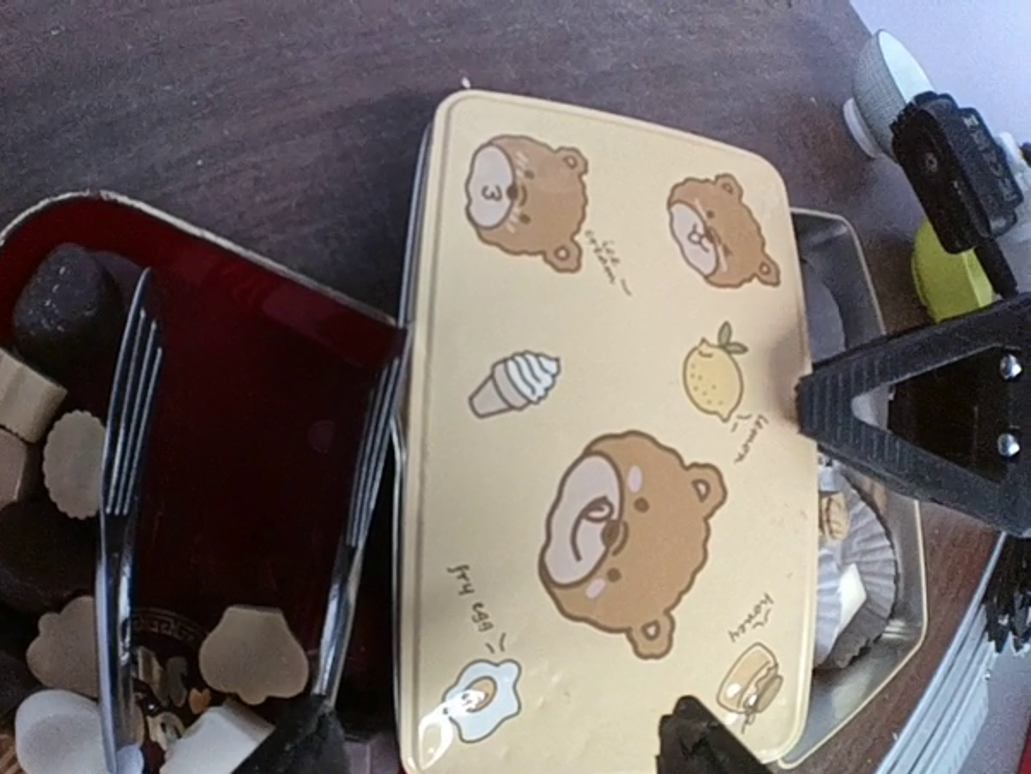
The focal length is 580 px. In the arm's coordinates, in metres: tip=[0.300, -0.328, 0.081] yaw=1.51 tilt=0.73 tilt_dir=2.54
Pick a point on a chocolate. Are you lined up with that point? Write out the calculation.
Chocolate: pixel (36, 431)
Spot straight below the gripper: (435, 680)
Gap right in the image ≈ -0.100 m
Gap up in the image ≈ 0.054 m
Image right, in the arm's axes = (cos(yaw), sin(yaw)) = (cos(1.51), sin(1.51)) = (0.061, 0.998)
Image up, in the arm's axes = (-sin(yaw), cos(yaw)) = (-0.998, 0.061)
Move = gap right × image right + gap up × image up = -0.100 × (0.061, 0.998) + 0.054 × (-0.998, 0.061) = (-0.060, -0.097) m
Target = tip + move = (0.300, -0.328) + (-0.060, -0.097) = (0.240, -0.425) m
Distance to move = √((-0.060)² + (-0.097)²) = 0.114 m
Lined up (within 0.02 m)? 0.114 ≥ 0.02, so no
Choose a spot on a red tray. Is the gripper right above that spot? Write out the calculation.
Red tray: pixel (278, 328)
Spot straight below the gripper: (435, 680)
Gap right in the image ≈ -0.040 m
Gap up in the image ≈ 0.090 m
Image right, in the arm's axes = (cos(yaw), sin(yaw)) = (cos(1.51), sin(1.51)) = (0.061, 0.998)
Image up, in the arm's axes = (-sin(yaw), cos(yaw)) = (-0.998, 0.061)
Move = gap right × image right + gap up × image up = -0.040 × (0.061, 0.998) + 0.090 × (-0.998, 0.061) = (-0.092, -0.034) m
Target = tip + move = (0.300, -0.328) + (-0.092, -0.034) = (0.208, -0.362) m
Distance to move = √((-0.092)² + (-0.034)²) = 0.098 m
Lined up (within 0.02 m)? 0.098 ≥ 0.02, so no
